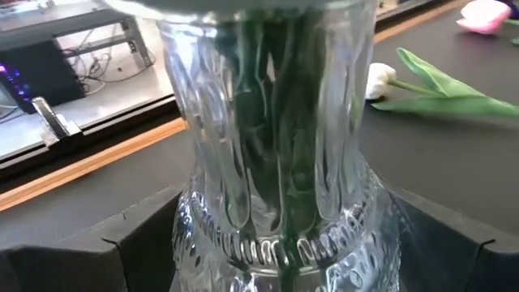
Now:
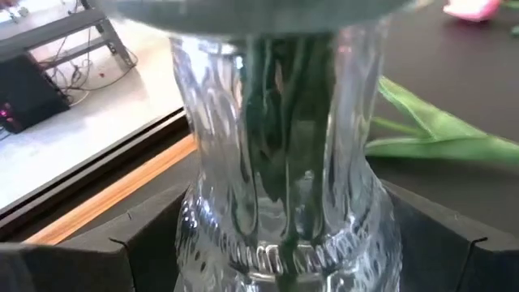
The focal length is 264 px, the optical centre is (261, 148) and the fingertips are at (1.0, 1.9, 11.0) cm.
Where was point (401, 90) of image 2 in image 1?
[422, 61]
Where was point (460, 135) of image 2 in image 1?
[467, 94]
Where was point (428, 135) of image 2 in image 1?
[442, 94]
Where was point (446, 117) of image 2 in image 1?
[457, 82]
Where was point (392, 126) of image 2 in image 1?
[413, 90]
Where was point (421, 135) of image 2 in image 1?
[436, 95]
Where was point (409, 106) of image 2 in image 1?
[429, 71]
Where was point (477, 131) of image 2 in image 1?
[481, 92]
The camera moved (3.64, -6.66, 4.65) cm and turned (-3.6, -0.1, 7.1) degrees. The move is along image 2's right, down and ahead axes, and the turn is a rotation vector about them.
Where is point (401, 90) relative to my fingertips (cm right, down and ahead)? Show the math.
Match in image 1: (422, 61)
Lens distortion: small
Without the rotation = (422, 61) rotated by (3.6, 0.1, -7.1) degrees = (413, 22)
Shift in y = 22 − 90 = -68 px
Pixels from centre = 22 − 148 = -126 px
Depth = (focal length × move down − pixels from centre × move ahead) / shift = (264 × (-6.66) − (-126) × 4.65) / (-68) = (-1758.24 − (-585.9)) / (-68) = -1172.34 / (-68) = 17.2 cm
Right of the camera = (x − centre x) × depth / focal length = (401 − 261) × 17.2 / 264 = 9.1 cm
Down from the camera = (y − centre y) × depth / focal length = (90 − 148) × 17.2 / 264 = -3.8 cm
From the fingertips = (right, down, depth) − fingertips = (9.1, -3.8, 17.2) − (1.0, 1.9, 11.0) = (8.1, -5.7, 6.2) cm
Between the fingers? no
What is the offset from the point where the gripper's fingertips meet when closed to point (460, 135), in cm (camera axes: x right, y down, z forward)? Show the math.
Match in image 1: (467, 94)
Lens distortion: small
Without the rotation = (467, 94) rotated by (3.6, 0.1, -7.1) degrees = (462, 51)
Shift in y = 51 − 135 = -84 px
Pixels from centre = 51 − 148 = -97 px
Depth = (focal length × move down − pixels from centre × move ahead) / shift = (264 × (-6.66) − (-97) × 4.65) / (-84) = (-1758.24 − (-451.05)) / (-84) = -1307.19 / (-84) = 15.6 cm
Right of the camera = (x − centre x) × depth / focal length = (460 − 261) × 15.6 / 264 = 11.8 cm
Down from the camera = (y − centre y) × depth / focal length = (135 − 148) × 15.6 / 264 = -0.8 cm
From the fingertips = (right, down, depth) − fingertips = (11.8, -0.8, 15.6) − (1.0, 1.9, 11.0) = (10.8, -2.7, 4.6) cm
Between the fingers? no
